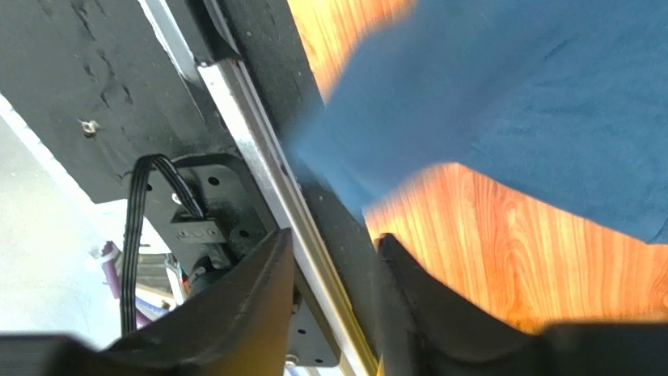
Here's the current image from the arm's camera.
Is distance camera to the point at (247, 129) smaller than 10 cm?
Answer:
Nope
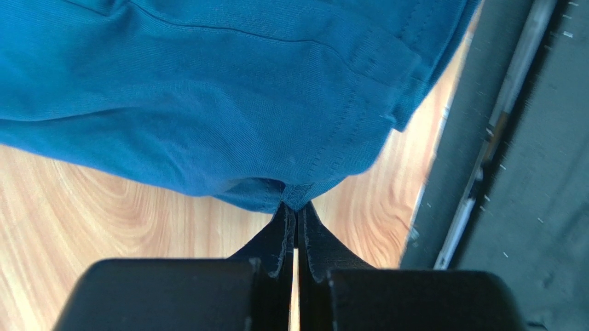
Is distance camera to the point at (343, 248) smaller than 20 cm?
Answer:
Yep
